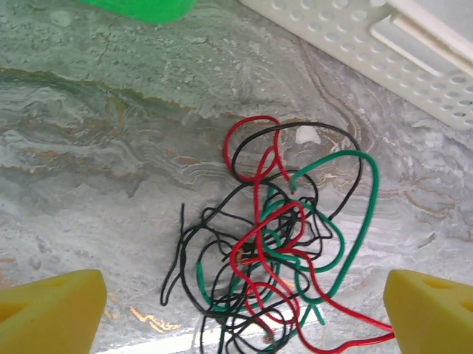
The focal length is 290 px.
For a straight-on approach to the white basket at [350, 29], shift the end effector 71 millimetres to the right and 78 millimetres up.
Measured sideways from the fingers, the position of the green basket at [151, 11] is 55 millimetres to the left.
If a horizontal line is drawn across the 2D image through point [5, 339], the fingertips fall above it.
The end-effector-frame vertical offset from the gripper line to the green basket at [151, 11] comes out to 87 millimetres up.
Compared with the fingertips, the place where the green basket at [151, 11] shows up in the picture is higher.
